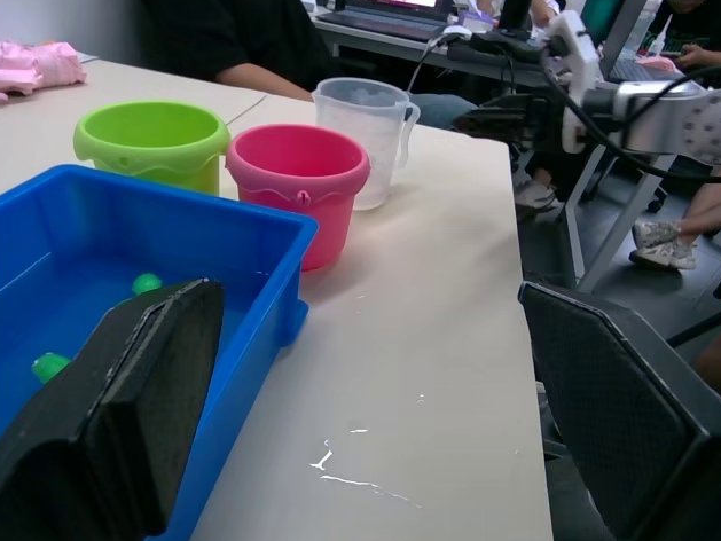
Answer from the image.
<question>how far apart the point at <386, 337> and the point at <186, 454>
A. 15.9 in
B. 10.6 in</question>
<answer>B</answer>
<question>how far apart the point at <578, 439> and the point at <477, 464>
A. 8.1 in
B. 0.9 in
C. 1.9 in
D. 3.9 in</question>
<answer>A</answer>
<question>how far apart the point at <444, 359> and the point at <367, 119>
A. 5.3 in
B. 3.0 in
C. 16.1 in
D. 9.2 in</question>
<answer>D</answer>
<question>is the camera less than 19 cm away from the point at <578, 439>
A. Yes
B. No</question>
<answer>A</answer>
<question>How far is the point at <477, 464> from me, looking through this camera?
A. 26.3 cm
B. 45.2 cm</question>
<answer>A</answer>
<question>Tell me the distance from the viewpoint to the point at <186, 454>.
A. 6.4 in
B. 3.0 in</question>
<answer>B</answer>
